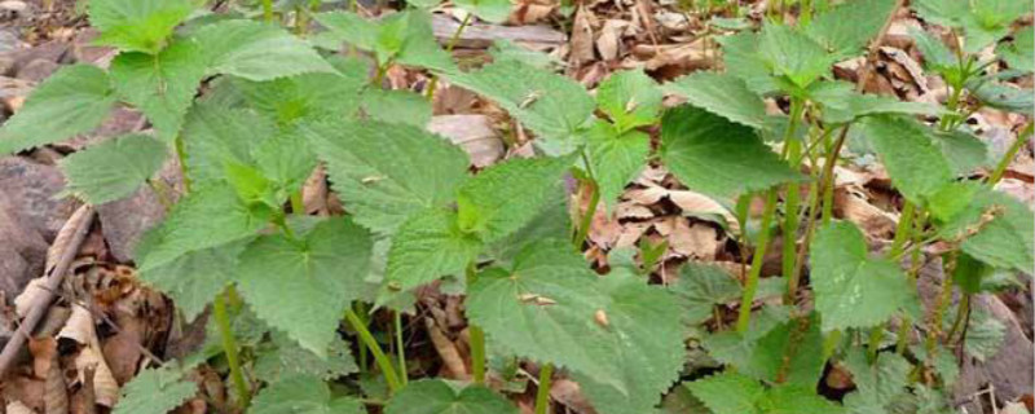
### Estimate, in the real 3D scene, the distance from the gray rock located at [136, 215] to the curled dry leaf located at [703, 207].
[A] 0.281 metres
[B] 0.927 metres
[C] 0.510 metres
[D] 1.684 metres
[C] 0.510 metres

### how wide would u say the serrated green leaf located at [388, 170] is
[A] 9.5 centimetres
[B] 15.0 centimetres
[A] 9.5 centimetres

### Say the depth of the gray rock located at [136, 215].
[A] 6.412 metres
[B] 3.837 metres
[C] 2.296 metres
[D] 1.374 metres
[D] 1.374 metres

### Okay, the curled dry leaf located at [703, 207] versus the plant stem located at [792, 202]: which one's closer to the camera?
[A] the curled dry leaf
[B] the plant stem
[B] the plant stem

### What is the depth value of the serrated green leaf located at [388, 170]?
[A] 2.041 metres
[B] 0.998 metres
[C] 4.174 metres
[B] 0.998 metres

